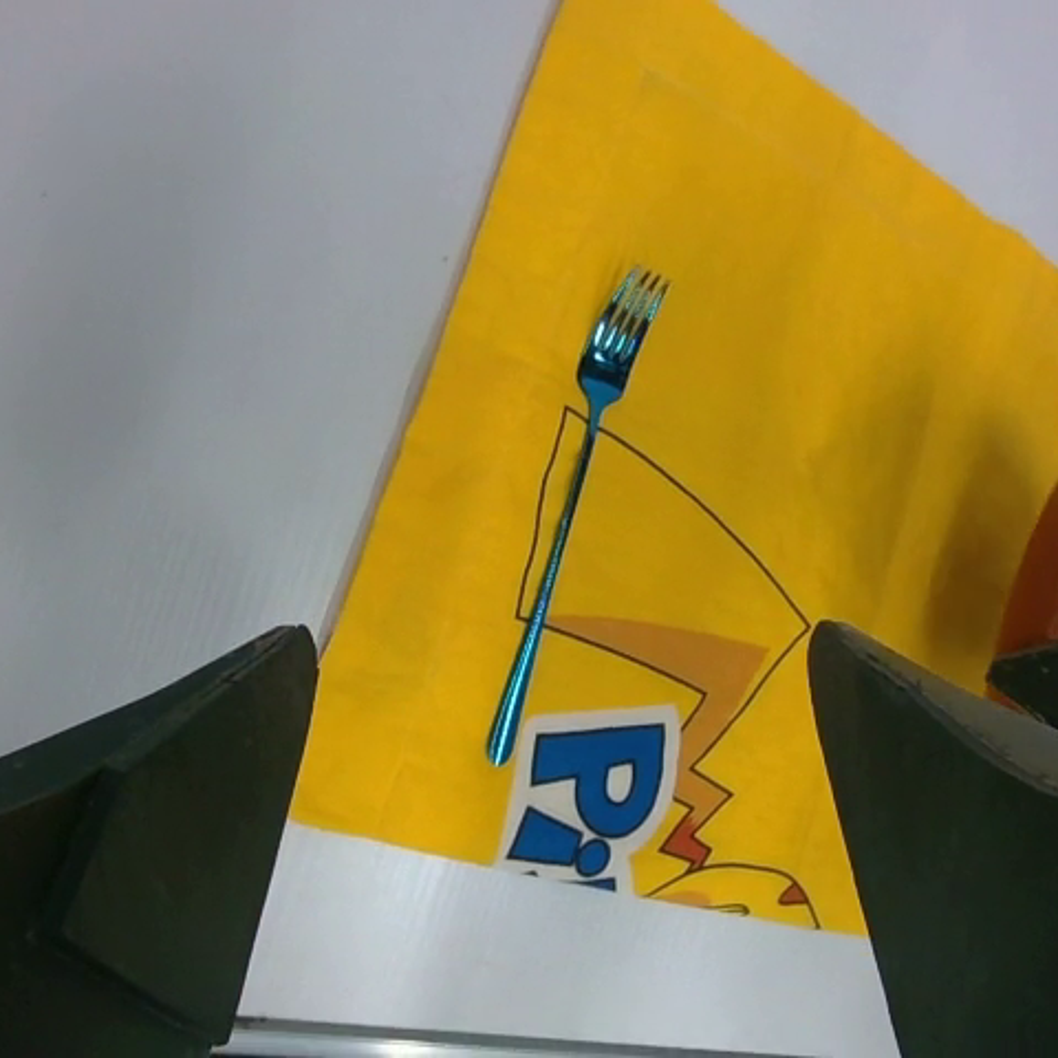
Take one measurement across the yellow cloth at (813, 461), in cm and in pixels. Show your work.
Real size ≈ 38.5 cm
Opposite edges: (658, 893), (920, 165)
Apparent size = √((920 - 658)² + (893 - 165)²) = 774 px
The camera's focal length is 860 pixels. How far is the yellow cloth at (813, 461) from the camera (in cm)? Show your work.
Distance from the camera = focal length · real size / apparent size = 860 · 38.5 / 774 = 42.8 cm
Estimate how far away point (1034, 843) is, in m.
0.077
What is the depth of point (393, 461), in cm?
33.4
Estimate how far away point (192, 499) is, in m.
0.305
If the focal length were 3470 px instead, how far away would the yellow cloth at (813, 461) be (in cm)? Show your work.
Distance from the camera = focal length · real size / apparent size = 3470 · 38.5 / 774 = 172.6 cm
